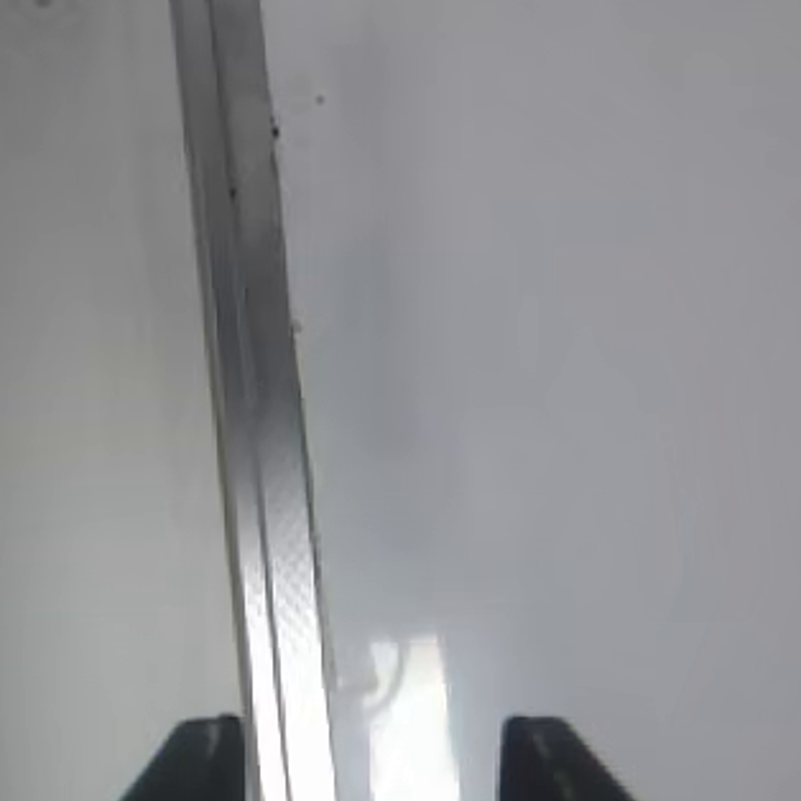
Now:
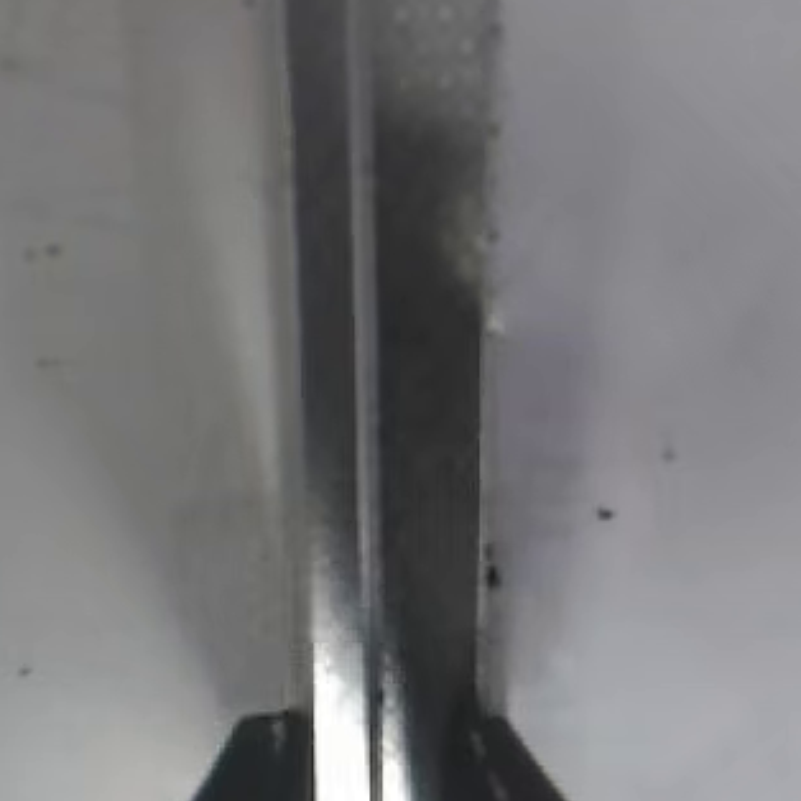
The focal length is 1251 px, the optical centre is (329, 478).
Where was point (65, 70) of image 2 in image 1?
out of view
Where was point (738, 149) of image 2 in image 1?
out of view
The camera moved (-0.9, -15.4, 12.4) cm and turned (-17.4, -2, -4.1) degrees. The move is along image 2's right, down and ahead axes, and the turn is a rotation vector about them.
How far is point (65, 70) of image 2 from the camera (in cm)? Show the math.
In image 1: out of view, so can't triangulate
Depth by eye ≈ 9.1 cm
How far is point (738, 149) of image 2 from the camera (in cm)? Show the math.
In image 1: out of view, so can't triangulate
Depth by eye ≈ 9.5 cm
